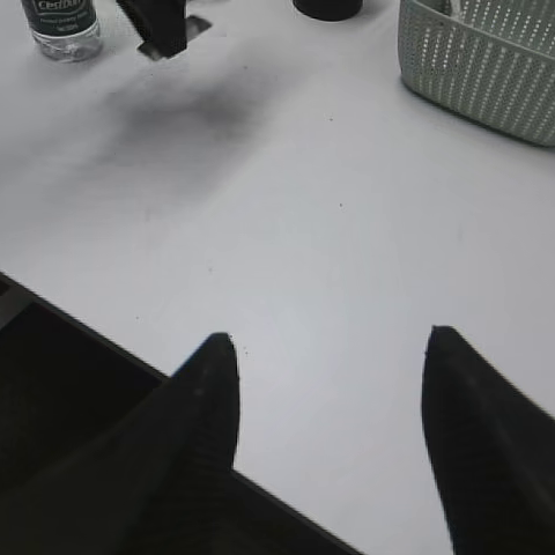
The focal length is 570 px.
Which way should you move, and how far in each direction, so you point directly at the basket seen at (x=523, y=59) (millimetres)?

right: 152 mm / up: 29 mm

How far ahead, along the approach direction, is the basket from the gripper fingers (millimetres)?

360 mm

